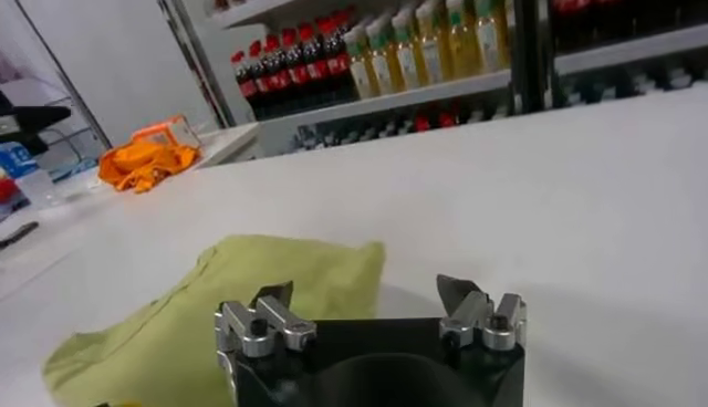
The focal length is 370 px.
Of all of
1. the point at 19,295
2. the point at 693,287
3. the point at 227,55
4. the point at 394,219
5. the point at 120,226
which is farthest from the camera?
the point at 227,55

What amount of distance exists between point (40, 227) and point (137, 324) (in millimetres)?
683

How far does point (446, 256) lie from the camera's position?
318 mm

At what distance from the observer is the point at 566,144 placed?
404 mm

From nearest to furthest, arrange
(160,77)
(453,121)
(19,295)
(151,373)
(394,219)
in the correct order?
(151,373) < (394,219) < (19,295) < (453,121) < (160,77)

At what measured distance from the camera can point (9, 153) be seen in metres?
0.90

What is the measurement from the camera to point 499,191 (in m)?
0.37

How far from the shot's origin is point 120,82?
7.376 ft

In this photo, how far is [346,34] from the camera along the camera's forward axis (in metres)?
1.04

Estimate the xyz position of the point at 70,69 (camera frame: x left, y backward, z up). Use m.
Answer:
(1.881, -2.377, 0.907)

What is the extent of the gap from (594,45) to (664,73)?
253mm

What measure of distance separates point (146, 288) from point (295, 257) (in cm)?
20.7

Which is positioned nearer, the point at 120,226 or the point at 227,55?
the point at 120,226

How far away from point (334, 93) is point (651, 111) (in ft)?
2.91

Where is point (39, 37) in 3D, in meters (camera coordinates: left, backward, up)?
(2.064, -2.361, 1.106)

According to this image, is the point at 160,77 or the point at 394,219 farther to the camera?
the point at 160,77

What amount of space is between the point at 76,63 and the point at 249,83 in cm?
186.3

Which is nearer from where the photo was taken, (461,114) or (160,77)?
(461,114)

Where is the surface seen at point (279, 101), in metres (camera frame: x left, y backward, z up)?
(0.266, -1.237, 0.360)

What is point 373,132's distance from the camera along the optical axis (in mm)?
1289

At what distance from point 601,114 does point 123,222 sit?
0.77m

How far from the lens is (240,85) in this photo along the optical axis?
1.25 metres

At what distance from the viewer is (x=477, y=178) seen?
405 millimetres
